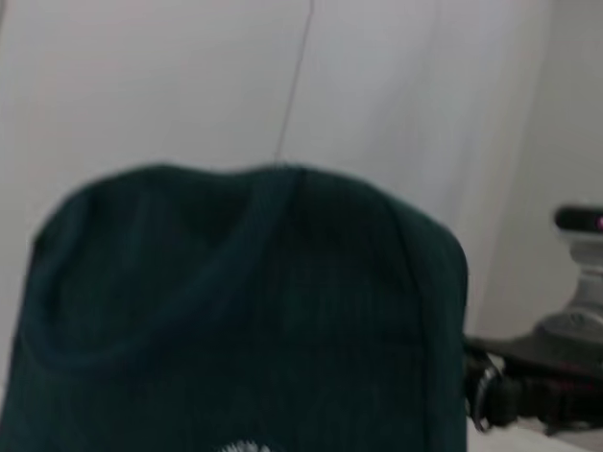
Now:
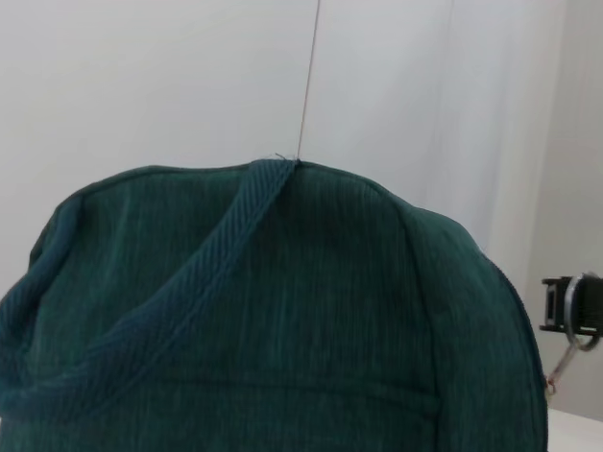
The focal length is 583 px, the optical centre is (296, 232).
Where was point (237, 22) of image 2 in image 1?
[228, 45]
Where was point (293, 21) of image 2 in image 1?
[279, 47]
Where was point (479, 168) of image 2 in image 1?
[443, 192]
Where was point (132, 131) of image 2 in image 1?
[126, 135]
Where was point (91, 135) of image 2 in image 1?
[90, 135]
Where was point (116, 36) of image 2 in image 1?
[120, 51]
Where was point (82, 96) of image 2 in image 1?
[85, 101]
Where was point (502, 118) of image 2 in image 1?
[469, 148]
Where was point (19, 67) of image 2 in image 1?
[34, 72]
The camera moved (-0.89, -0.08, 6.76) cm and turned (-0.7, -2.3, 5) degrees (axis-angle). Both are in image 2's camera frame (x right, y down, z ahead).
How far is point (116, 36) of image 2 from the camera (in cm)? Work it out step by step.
Same point in image 1: (120, 51)
Lens distortion: small
Without the rotation = (120, 51) rotated by (0.7, 2.3, -5) degrees = (129, 60)
Shift in y = 60 − 36 = 24 px
Pixels from centre = 60 − 232 = -172 px
Depth = (focal length × move down − pixels from centre × move ahead) / shift = (583 × (-0.08) − (-172) × 6.76) / 24 = (-46.64 − (-1162.72)) / 24 = 1116.08 / 24 = 46.5 cm
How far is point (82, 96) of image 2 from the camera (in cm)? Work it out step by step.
Same point in image 1: (85, 101)
Lens distortion: small
Without the rotation = (85, 101) rotated by (0.7, 2.3, -5) degrees = (100, 113)
Shift in x = 100 − 82 = 18 px
Pixels from centre = 100 − 296 = -196 px
Depth = (focal length × move right − pixels from centre × move ahead) / shift = (583 × (-0.89) − (-196) × 6.76) / 18 = (-518.87 − (-1324.96)) / 18 = 806.09 / 18 = 44.8 cm
